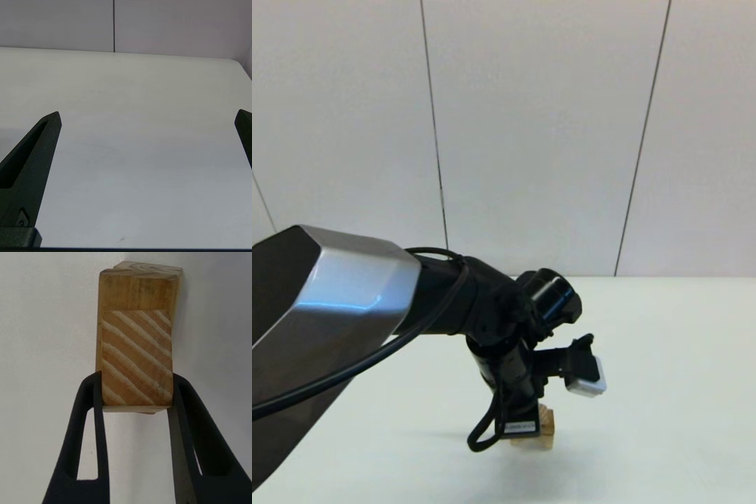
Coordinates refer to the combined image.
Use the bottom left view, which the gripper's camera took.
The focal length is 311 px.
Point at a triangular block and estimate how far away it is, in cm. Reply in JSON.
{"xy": [136, 358], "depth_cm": 10.7}
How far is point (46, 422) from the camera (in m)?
0.212
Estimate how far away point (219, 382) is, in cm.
17.4
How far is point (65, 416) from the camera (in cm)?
20.7
